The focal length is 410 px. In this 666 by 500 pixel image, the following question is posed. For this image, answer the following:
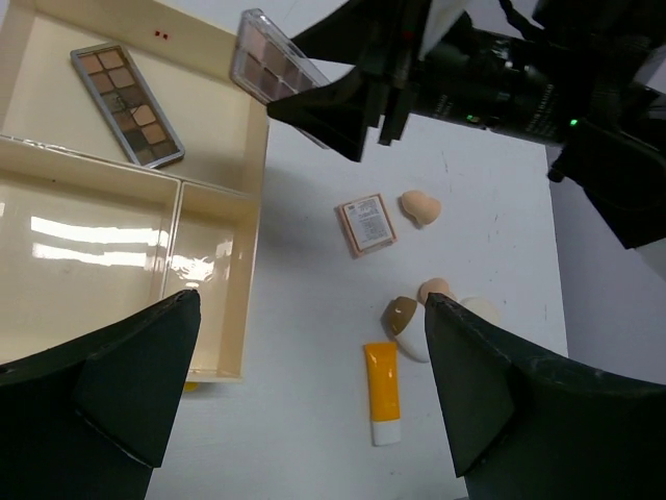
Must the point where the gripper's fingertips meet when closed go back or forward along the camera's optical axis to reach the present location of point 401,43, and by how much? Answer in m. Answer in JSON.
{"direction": "forward", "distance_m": 0.068}

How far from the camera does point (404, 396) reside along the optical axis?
51.8 cm

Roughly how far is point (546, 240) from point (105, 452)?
0.792 meters

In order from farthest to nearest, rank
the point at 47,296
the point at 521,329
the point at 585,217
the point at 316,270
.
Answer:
1. the point at 585,217
2. the point at 521,329
3. the point at 316,270
4. the point at 47,296

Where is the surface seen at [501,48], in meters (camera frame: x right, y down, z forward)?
(0.103, -0.120, 0.236)

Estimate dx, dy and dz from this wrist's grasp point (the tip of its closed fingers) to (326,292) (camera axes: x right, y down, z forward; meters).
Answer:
(0.007, 0.029, 0.339)

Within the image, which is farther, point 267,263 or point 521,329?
point 521,329

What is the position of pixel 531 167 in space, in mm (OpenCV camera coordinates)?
(383, -161, 753)

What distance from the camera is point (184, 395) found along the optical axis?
39.1 centimetres

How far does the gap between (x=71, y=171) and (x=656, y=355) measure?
0.835 metres

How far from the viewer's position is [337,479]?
1.485 feet

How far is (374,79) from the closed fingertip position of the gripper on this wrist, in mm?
133

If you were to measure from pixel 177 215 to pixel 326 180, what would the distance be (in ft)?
0.723

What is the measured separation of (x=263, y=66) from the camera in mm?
292

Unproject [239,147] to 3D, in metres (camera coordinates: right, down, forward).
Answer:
(-0.096, -0.120, 0.459)

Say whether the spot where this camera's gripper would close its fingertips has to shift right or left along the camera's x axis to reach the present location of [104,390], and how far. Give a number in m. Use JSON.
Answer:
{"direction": "left", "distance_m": 0.042}

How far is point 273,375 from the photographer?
0.438 metres

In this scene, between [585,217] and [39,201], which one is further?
[585,217]

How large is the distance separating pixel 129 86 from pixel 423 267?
41.6 cm

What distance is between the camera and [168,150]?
0.412 meters

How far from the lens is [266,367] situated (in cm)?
43.6

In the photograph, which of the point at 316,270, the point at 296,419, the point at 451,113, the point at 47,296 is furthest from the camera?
the point at 316,270

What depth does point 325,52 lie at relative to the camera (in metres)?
0.313

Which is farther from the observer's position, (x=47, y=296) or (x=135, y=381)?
(x=47, y=296)

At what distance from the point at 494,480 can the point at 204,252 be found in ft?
1.228

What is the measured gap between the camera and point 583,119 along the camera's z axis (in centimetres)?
21.1

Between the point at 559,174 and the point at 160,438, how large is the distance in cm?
24.1
